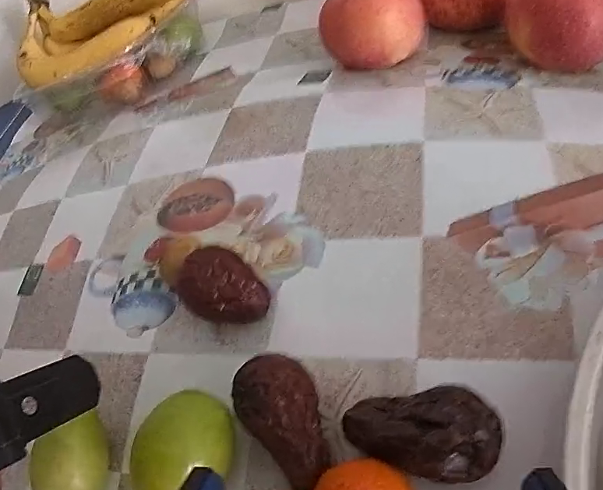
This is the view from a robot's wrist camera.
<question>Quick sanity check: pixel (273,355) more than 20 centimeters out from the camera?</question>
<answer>No</answer>
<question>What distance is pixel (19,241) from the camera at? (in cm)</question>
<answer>~32.5 centimeters</answer>
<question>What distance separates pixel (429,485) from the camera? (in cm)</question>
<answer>~14.9 centimeters</answer>
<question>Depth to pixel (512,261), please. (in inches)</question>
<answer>~7.6 inches</answer>
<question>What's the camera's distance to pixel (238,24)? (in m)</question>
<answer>~0.435 meters</answer>
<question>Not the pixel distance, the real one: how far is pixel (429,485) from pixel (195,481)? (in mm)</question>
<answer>~93 millimeters</answer>
